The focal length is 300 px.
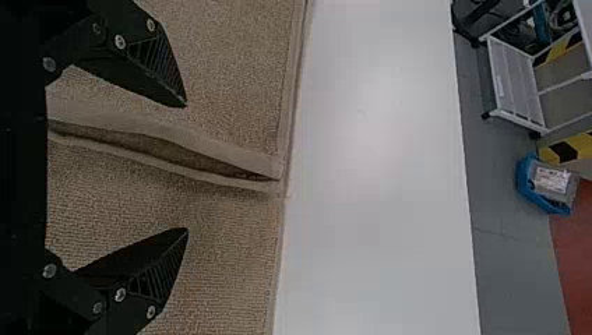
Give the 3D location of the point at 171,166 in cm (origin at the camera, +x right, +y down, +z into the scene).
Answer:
(-8.5, 0.0, 19.9)

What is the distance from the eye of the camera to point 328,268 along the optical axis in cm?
23.6

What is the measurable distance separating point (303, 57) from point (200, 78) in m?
0.10

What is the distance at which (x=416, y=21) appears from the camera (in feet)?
1.23

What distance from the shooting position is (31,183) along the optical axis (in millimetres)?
94

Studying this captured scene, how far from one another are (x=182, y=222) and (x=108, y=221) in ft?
0.14

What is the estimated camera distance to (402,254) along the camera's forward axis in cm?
26.4

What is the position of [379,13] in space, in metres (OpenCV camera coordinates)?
(0.092, -0.179, 0.352)

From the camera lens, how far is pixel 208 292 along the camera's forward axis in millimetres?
192

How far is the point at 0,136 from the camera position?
0.298ft

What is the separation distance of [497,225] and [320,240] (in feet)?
5.15

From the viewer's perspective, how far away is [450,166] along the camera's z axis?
12.50 inches

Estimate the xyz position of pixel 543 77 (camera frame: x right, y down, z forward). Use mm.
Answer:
(1500, -548, 1852)

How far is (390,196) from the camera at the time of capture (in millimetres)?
278

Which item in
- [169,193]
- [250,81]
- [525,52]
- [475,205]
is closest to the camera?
[169,193]

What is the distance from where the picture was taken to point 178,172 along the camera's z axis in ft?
0.66

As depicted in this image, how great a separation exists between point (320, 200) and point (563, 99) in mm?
2095

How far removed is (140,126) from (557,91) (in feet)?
7.37

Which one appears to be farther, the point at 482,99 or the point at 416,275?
the point at 482,99

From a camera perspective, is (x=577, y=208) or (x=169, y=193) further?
(x=577, y=208)

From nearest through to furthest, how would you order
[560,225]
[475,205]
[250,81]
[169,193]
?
[169,193]
[250,81]
[475,205]
[560,225]

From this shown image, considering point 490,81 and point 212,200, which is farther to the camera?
point 490,81

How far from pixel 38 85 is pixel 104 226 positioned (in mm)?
110
